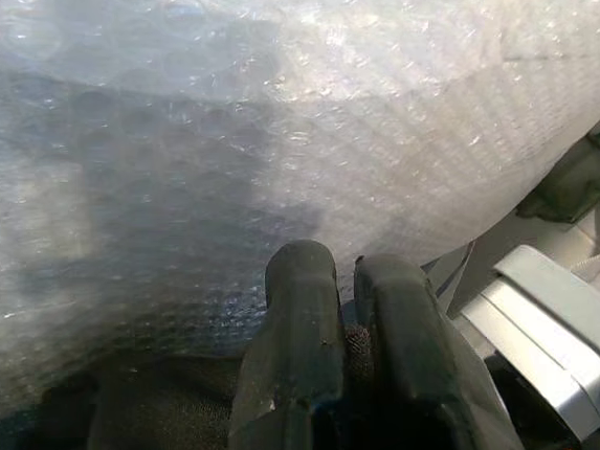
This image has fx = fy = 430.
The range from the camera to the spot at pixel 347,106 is 12 centimeters.
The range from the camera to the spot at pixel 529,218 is 44 centimeters.
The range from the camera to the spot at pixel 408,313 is 7 centimeters.
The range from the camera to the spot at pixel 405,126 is 14 centimeters.
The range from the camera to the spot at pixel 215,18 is 9 centimeters.
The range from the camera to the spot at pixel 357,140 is 14 centimeters.
